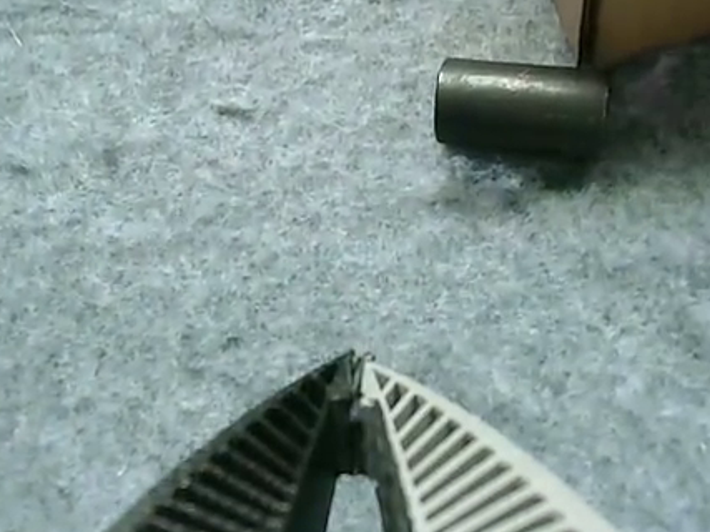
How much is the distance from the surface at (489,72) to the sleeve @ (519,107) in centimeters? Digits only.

1.0

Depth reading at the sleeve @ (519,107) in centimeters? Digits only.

14.7

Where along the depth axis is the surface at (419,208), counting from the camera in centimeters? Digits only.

16.3

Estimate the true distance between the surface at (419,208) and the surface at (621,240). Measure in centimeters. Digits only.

4.3

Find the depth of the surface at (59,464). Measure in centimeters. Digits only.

16.9

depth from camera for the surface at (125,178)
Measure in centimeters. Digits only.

18.2

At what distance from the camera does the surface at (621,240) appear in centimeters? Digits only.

15.1

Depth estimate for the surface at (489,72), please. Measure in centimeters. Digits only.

15.0

